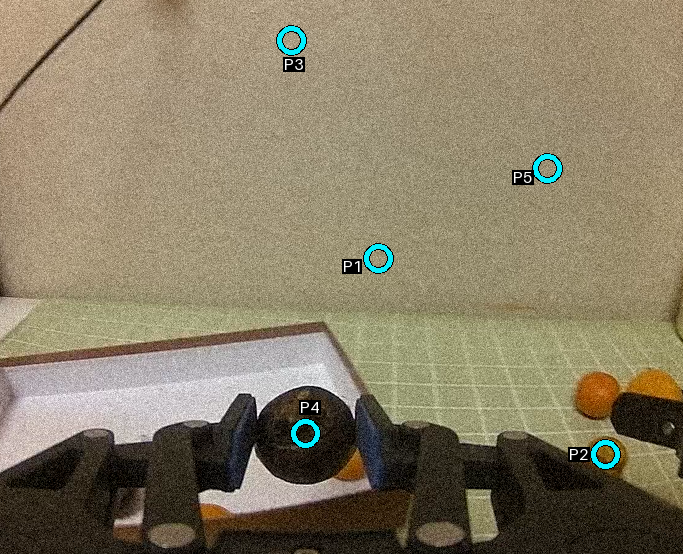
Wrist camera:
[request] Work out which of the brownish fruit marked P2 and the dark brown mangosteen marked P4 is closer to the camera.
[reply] dark brown mangosteen
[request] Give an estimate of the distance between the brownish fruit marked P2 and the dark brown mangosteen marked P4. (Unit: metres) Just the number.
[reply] 0.263
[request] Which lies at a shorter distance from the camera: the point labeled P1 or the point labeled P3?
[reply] point labeled P3
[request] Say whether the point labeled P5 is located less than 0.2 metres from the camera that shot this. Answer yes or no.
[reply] No.
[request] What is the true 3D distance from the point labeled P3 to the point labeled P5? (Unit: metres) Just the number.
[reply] 0.327
